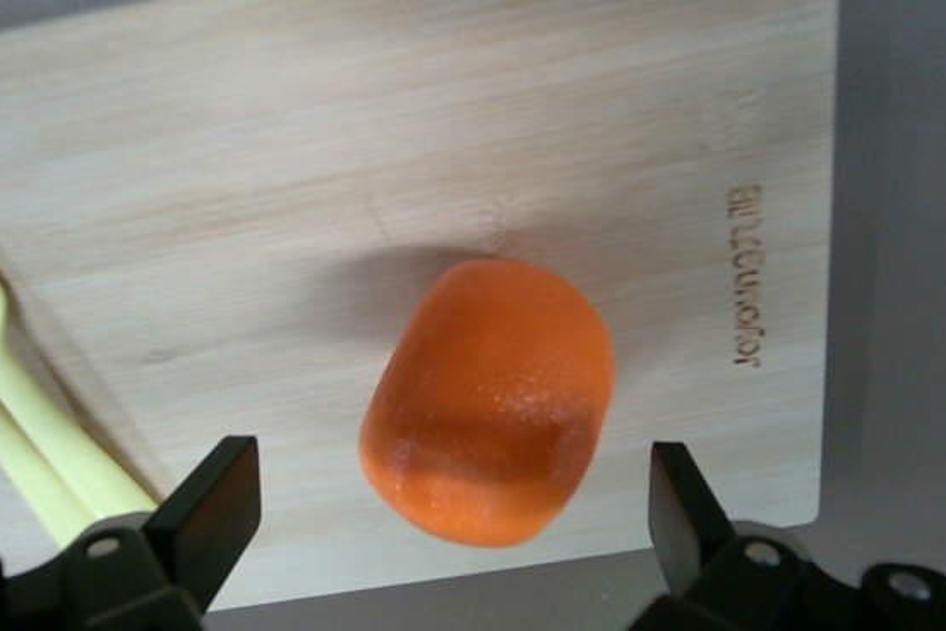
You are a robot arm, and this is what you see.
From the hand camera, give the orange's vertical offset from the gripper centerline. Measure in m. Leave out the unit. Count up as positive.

+0.022

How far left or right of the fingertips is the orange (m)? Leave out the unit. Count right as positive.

+0.009

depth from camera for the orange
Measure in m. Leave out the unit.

0.155

